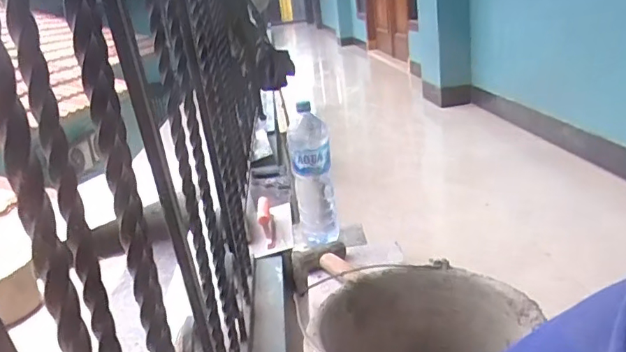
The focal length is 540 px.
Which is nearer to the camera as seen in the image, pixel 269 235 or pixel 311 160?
pixel 311 160

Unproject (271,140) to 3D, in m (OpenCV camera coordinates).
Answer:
(-0.162, -0.140, 2.085)

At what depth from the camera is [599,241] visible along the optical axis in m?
1.25

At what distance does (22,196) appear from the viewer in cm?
22.3

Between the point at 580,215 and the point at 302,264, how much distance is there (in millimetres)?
730

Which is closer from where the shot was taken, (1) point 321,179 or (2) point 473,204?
(1) point 321,179

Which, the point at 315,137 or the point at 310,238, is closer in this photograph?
the point at 315,137

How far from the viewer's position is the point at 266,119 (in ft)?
7.83

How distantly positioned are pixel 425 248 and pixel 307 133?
0.49 m

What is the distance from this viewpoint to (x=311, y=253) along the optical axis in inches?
41.48

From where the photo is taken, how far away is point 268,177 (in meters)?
1.63

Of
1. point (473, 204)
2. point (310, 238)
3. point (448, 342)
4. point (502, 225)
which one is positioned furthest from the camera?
point (473, 204)

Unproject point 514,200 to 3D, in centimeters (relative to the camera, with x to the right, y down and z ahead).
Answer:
(53.1, 6.5, 141.1)

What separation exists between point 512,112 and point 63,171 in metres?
2.25

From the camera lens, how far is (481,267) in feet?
4.19

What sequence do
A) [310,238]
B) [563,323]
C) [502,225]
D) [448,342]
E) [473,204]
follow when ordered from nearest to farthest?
[563,323]
[448,342]
[310,238]
[502,225]
[473,204]

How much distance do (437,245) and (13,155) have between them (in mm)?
1225

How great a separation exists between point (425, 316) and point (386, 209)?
3.199ft

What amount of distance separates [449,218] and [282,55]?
5.295ft

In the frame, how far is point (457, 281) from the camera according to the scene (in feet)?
2.18

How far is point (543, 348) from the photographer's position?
19.9 cm

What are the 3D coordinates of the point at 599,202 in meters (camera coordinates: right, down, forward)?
(0.720, 0.066, 1.347)

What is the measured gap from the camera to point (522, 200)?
1399 mm
